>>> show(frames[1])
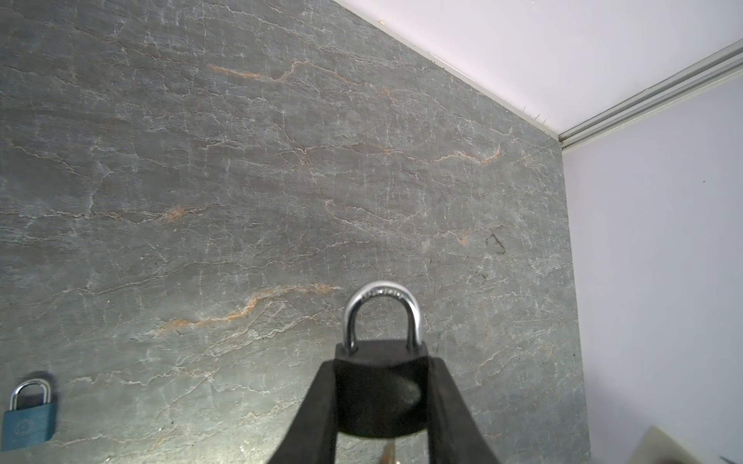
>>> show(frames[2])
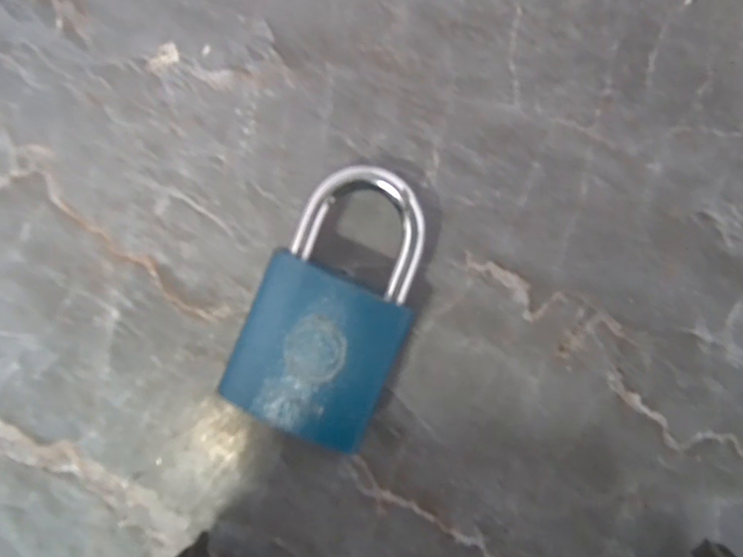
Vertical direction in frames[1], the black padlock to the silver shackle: up.
